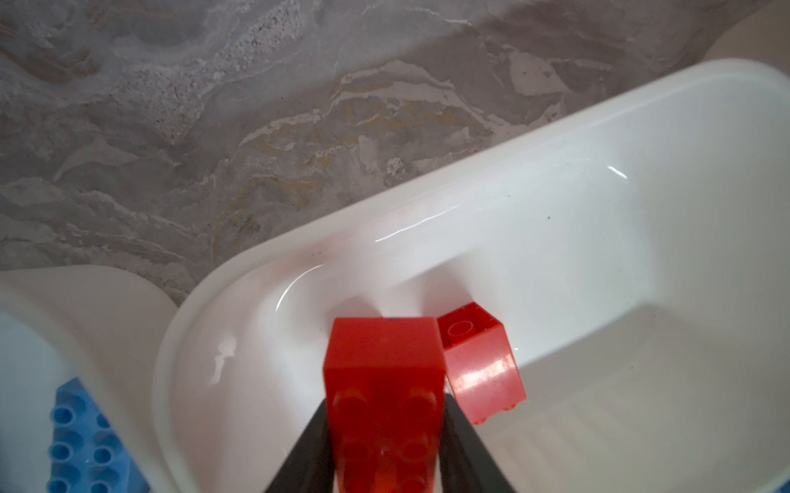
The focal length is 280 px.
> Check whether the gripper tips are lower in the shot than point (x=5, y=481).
Nope.
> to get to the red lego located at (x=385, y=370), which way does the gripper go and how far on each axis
I can touch the red lego located at (x=385, y=370) with my fingertips by moving 0.0 inches left, 1.2 inches up and 0.5 inches back.
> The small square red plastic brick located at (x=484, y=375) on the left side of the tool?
Nope
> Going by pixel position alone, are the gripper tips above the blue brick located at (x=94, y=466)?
Yep.
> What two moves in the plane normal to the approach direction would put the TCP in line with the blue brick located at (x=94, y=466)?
The lateral and vertical move bringing the gripper in line with the blue brick located at (x=94, y=466) is 5.0 inches left and 1.8 inches down.
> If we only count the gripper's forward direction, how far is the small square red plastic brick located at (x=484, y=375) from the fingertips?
Ignoring sideways offset, the small square red plastic brick located at (x=484, y=375) is ahead of the fingertips along the gripper's pointing direction by 1.0 inches.
